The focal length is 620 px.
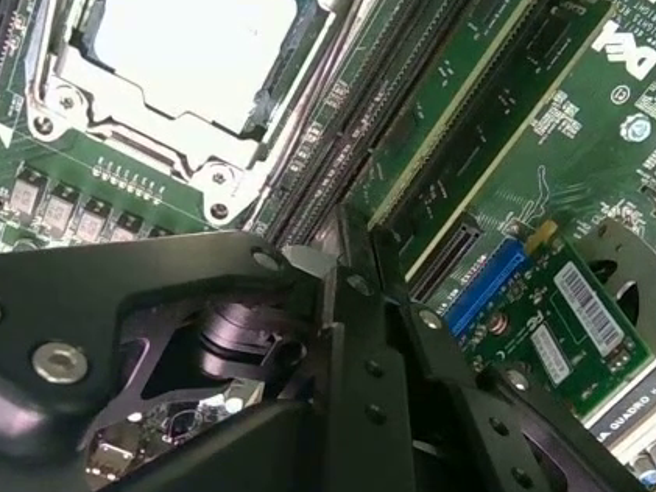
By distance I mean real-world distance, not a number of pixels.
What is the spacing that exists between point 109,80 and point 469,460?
133mm

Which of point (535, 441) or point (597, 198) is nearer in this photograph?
point (535, 441)

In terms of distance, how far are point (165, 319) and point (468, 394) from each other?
0.051m

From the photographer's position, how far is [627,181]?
18.9 centimetres

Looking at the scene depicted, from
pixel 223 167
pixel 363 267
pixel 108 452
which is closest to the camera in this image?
pixel 363 267

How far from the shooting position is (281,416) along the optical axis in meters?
0.086

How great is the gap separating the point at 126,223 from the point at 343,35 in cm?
8.5

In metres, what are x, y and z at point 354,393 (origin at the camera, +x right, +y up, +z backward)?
(0.004, -0.021, -0.088)

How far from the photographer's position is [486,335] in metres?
0.188

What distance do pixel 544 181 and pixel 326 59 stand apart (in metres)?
0.075

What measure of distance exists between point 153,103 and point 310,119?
43mm

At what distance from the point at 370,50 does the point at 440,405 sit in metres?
0.102

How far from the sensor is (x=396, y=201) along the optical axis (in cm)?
19.0

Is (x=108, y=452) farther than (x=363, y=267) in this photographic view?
Yes

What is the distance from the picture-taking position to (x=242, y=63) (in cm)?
16.3

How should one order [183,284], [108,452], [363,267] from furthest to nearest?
[108,452]
[363,267]
[183,284]

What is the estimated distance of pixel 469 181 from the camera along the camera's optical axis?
0.158m

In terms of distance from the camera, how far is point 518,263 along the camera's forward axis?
0.191 m

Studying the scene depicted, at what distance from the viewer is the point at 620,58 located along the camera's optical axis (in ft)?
0.561

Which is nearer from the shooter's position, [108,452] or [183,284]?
[183,284]

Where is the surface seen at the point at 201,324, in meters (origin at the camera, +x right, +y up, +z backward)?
(-0.023, -0.014, -0.111)

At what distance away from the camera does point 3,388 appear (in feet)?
0.213

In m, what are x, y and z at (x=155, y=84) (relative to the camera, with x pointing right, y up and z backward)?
(-0.046, 0.043, -0.166)
